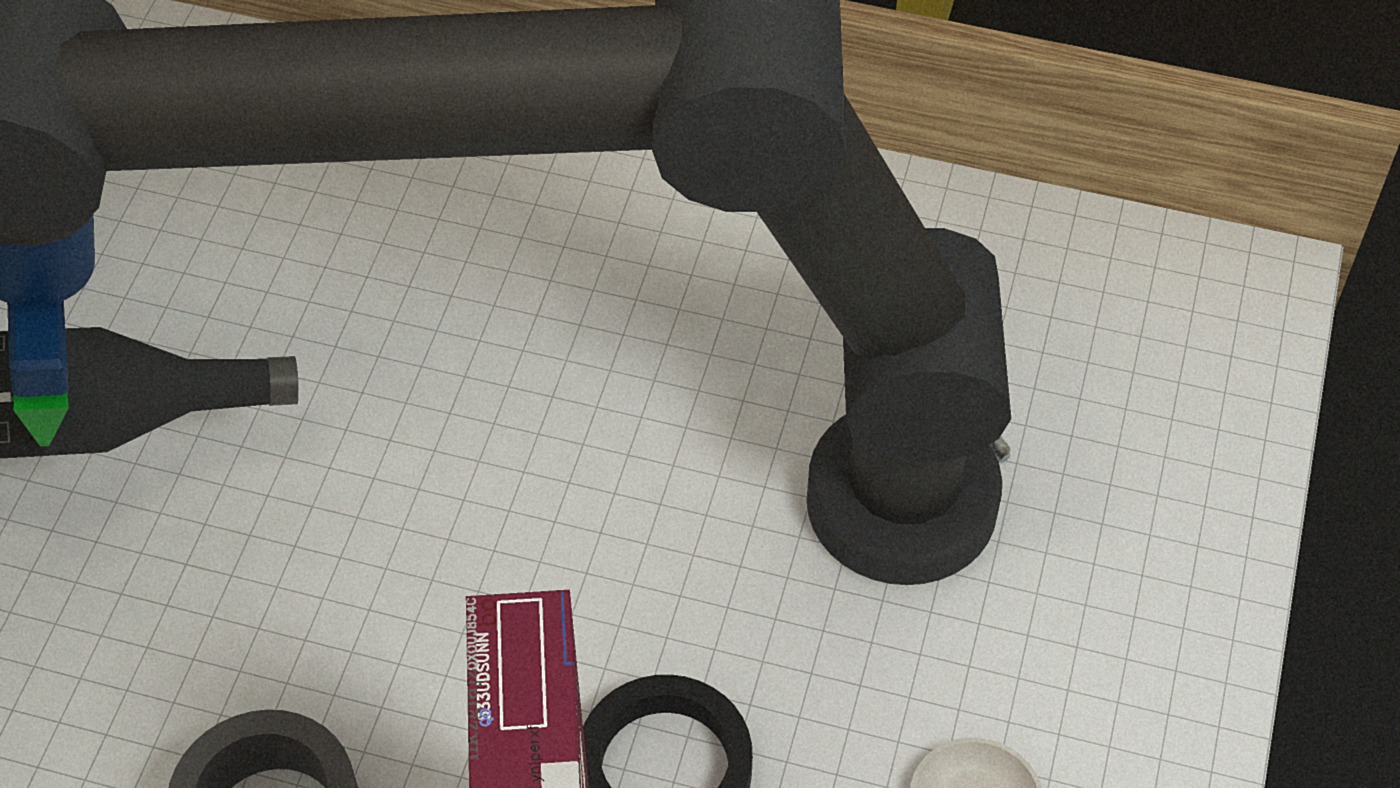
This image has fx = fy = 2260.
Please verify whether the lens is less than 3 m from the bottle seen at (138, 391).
Yes

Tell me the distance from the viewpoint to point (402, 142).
1.11 m

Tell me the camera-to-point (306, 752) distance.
1.31 m

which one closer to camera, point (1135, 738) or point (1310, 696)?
Point (1135, 738)

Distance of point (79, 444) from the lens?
1.34 m

